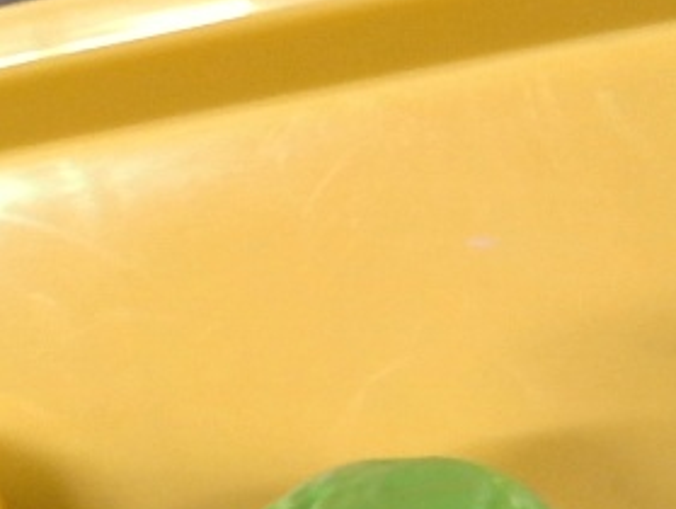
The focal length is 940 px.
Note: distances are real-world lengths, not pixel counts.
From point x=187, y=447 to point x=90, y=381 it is 28 millimetres.
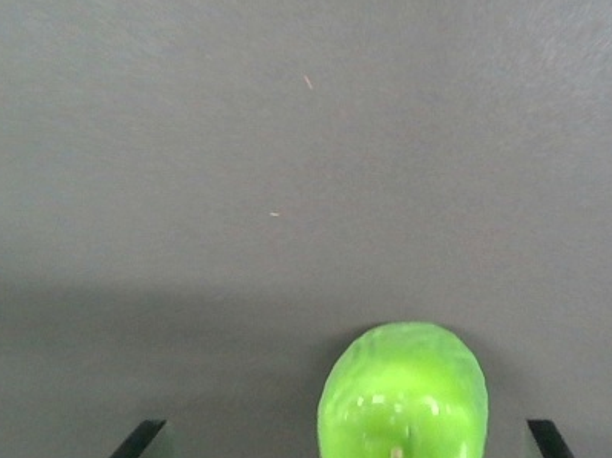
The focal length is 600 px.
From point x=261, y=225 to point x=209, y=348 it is 66 millimetres.
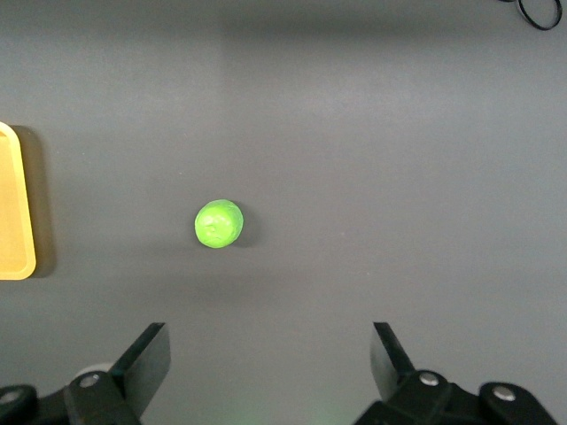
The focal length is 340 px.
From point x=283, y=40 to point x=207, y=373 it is 600 millimetres.
